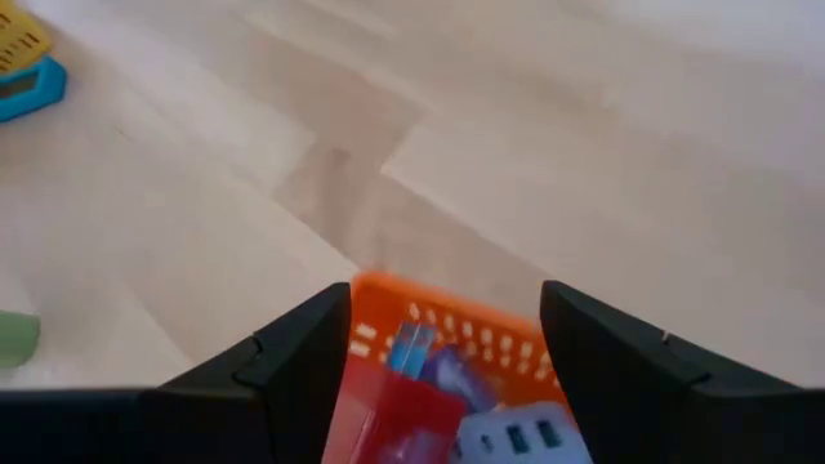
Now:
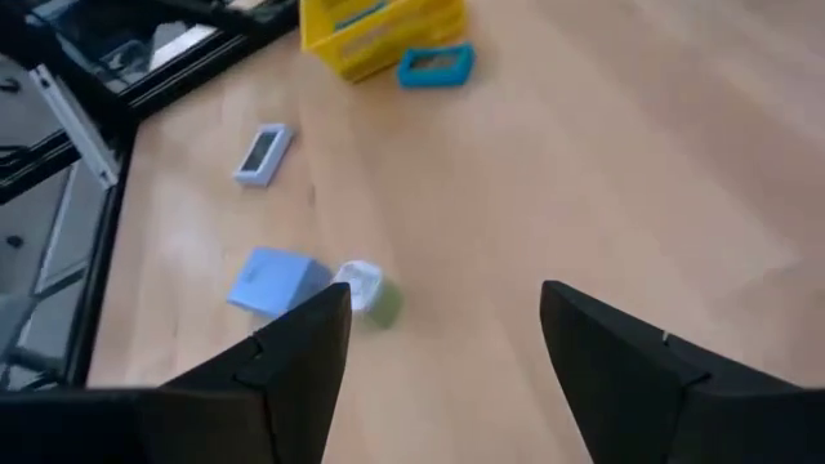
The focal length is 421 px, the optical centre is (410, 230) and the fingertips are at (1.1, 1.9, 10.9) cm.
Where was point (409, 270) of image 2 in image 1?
[40, 292]
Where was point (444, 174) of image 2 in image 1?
[60, 193]
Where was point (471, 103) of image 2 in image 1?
[75, 120]
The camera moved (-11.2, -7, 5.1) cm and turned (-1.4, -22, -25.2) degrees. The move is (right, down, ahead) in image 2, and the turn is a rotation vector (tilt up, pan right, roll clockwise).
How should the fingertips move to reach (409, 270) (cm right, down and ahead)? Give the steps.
Match in image 1: (40, 292)
Lens distortion: small
Corrected for the turn = (40, 292) rotated by (1.4, 22, 25.2) degrees = (267, 171)
Shift in x = 267 − 409 = -142 px
Pixels from centre = 267 − 410 = -143 px
Depth = (focal length × move right − pixels from centre × move ahead) ÷ shift = (421 × (-11.2) − (-143) × 5.1) ÷ (-142) = (-4715.2 − (-729.3)) ÷ (-142) = -3985.9 ÷ (-142) = 28.1 cm
Right of the camera = (x − centre x) × depth ÷ focal length = (409 − 410) × 28.1 ÷ 421 = -0.1 cm
Down from the camera = (y − centre y) × depth ÷ focal length = (270 − 230) × 28.1 ÷ 421 = 2.7 cm
Offset = (right, down, depth) − fingertips = (-0.1, 2.7, 28.1) − (1.1, 1.9, 10.9) = (-1.2, 0.8, 17.2) cm
Would the fingertips close on that exact spot? no
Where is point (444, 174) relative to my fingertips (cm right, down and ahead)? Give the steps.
Match in image 1: (60, 193)
Lens distortion: small
Corrected for the turn = (60, 193) rotated by (1.4, 22, 25.2) degrees = (310, 102)
Shift in x = 310 − 444 = -134 px
Pixels from centre = 310 − 410 = -100 px
Depth = (focal length × move right − pixels from centre × move ahead) ÷ shift = (421 × (-11.2) − (-100) × 5.1) ÷ (-134) = (-4715.2 − (-510)) ÷ (-134) = -4205.2 ÷ (-134) = 31.4 cm
Right of the camera = (x − centre x) × depth ÷ focal length = (444 − 410) × 31.4 ÷ 421 = 2.5 cm
Down from the camera = (y − centre y) × depth ÷ focal length = (174 − 230) × 31.4 ÷ 421 = -4.2 cm
Offset = (right, down, depth) − fingertips = (2.5, -4.2, 31.4) − (1.1, 1.9, 10.9) = (1.4, -6.1, 20.5) cm
Would the fingertips close on that exact spot? no
